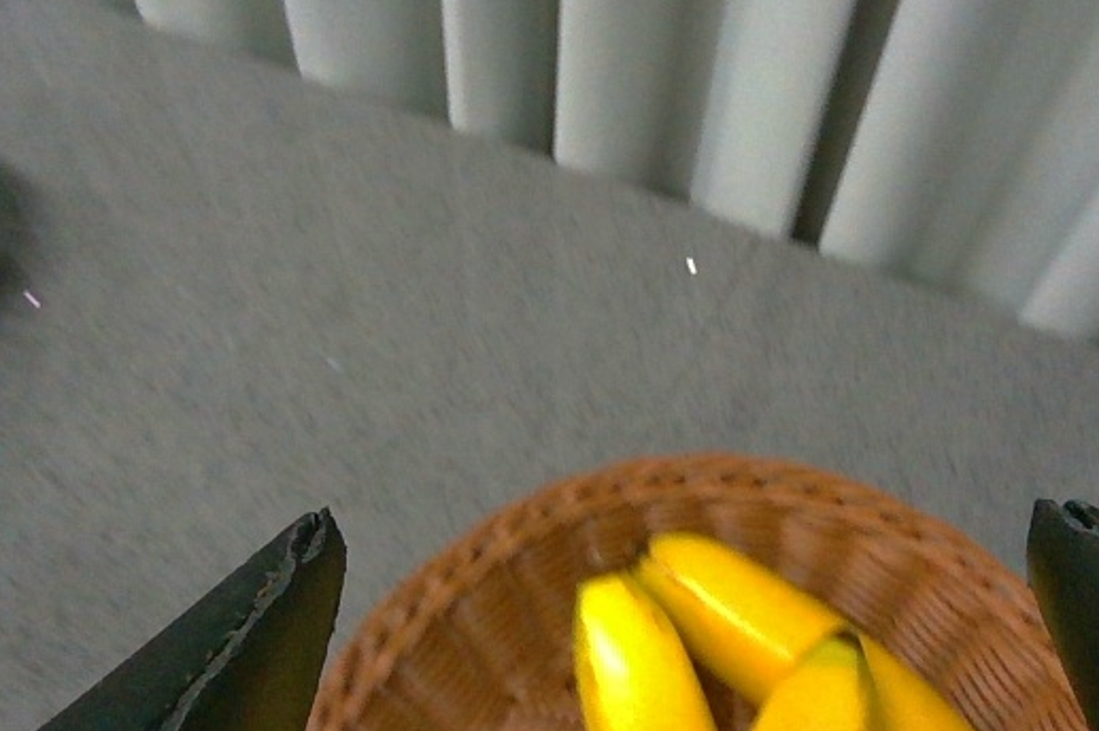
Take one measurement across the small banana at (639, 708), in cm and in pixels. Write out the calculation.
True size ≈ 3.6 cm
Edge pixels: (588, 724), (702, 691)
Size in the image = √((702 - 588)² + (724 - 691)²) = 119 px
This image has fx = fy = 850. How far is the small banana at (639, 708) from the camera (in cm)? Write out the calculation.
Distance from the camera = focal length × true size / size in the image = 850 × 3.6 / 119 = 25.7 cm
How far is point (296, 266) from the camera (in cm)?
45.2
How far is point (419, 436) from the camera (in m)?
0.382
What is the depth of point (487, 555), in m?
0.278
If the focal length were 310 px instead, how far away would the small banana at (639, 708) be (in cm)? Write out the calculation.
Distance from the camera = focal length × true size / size in the image = 310 × 3.6 / 119 = 9.4 cm
